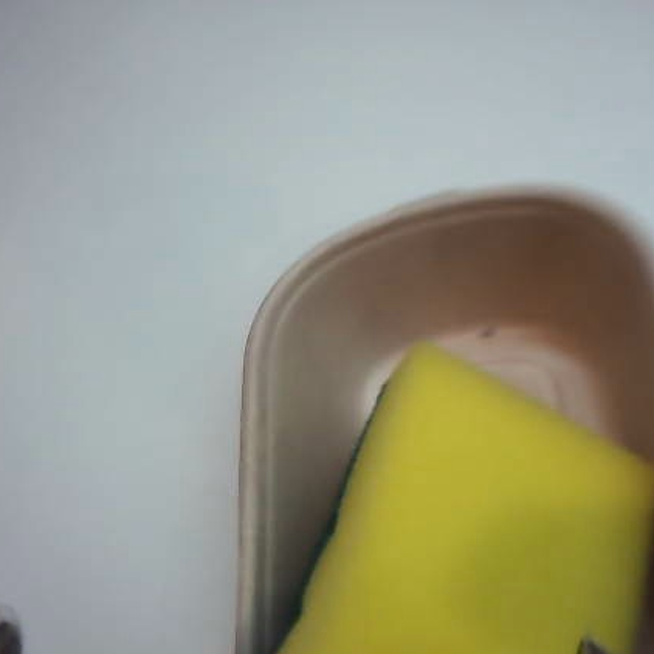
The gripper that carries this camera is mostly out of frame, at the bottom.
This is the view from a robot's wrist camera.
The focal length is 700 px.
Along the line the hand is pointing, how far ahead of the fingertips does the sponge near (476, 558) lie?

Something like 4.7 centimetres.

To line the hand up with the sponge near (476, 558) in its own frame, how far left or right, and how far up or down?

To line the gripper up with the sponge near (476, 558) in its own frame, it should move 3.3 centimetres right and 3.2 centimetres down.

